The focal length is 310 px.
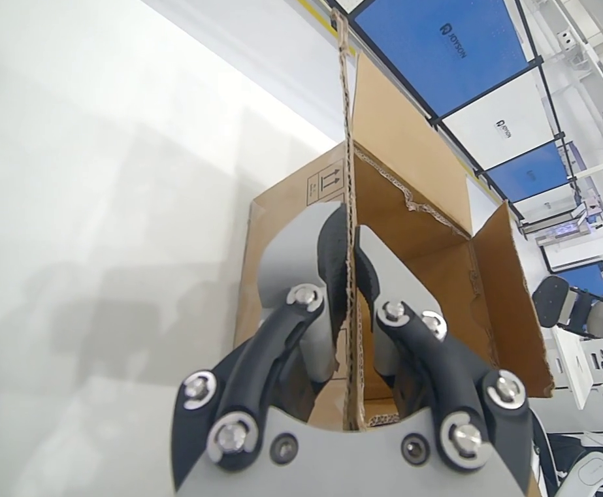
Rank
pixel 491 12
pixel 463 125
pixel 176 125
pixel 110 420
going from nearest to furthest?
pixel 110 420 < pixel 176 125 < pixel 491 12 < pixel 463 125

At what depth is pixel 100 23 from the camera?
322mm

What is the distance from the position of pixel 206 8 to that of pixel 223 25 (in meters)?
0.087

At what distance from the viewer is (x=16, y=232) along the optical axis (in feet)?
0.795

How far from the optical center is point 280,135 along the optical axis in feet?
1.530

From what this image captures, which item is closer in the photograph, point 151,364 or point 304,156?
point 151,364

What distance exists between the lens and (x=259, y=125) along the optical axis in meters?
0.440

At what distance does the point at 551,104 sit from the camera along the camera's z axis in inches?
104.50

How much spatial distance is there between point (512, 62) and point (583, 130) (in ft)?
13.309

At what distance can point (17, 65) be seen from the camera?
0.265 m

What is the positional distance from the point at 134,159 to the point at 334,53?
2147mm

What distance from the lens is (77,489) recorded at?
0.226 metres

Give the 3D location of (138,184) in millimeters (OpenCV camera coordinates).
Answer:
(-151, -60, 310)

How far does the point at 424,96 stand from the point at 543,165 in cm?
222.1

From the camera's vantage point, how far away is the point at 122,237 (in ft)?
0.949

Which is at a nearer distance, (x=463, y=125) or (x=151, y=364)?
(x=151, y=364)

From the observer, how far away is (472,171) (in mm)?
3650

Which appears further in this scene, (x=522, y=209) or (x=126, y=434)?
(x=522, y=209)

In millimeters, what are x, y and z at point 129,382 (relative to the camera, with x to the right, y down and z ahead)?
(-132, 103, 264)

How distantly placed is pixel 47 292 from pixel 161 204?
114mm

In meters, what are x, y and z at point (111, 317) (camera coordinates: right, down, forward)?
(-0.149, 0.054, 0.269)

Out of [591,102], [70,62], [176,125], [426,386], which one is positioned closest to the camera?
[426,386]

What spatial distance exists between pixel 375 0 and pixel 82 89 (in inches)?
94.85
